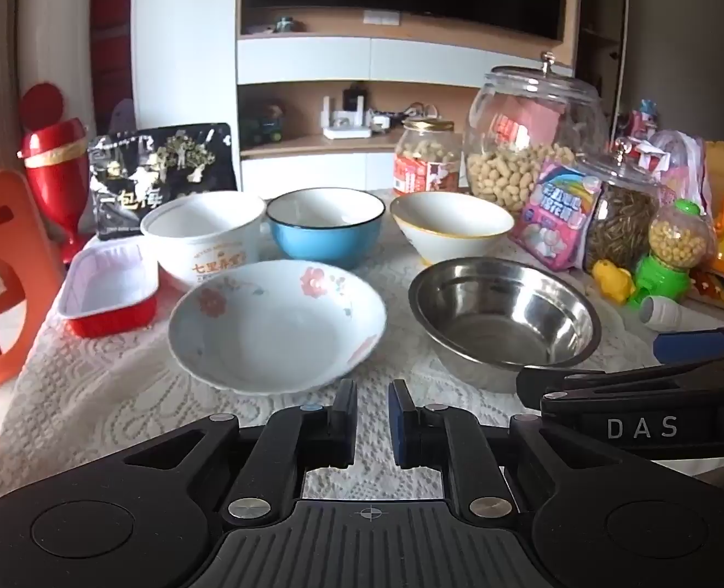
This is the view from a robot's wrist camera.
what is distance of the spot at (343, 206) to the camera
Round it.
It's about 0.53 metres away.
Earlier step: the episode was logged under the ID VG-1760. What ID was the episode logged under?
VG-1760
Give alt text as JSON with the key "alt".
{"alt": "Gripper in front of assorted bowls and snack jars on a lace tablecloth"}
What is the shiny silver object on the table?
It is a round metal bowl.
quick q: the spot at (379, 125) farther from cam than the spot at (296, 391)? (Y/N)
Y
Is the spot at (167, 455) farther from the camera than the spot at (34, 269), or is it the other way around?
the spot at (34, 269)
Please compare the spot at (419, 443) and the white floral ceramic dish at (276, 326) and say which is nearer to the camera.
The nearer one is the spot at (419, 443).
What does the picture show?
A black two-fingered gripper faces a lace-covered table holding several bowls, a red-and-white tray, snack jars and colourful packages in a home interior.
